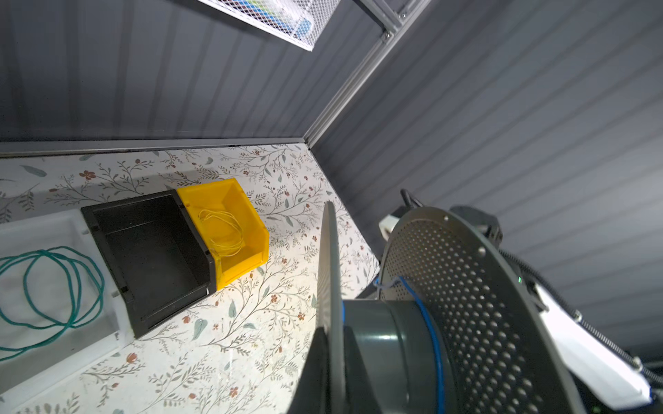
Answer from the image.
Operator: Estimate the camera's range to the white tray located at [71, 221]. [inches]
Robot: Around 12.1 inches.
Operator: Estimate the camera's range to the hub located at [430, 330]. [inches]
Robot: Around 4.8 inches.
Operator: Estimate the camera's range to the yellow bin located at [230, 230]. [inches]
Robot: Around 20.4 inches.
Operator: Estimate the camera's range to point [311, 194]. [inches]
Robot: Around 30.1 inches.
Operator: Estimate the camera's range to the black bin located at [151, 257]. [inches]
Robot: Around 15.9 inches.
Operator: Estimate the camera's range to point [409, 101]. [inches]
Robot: Around 28.0 inches.
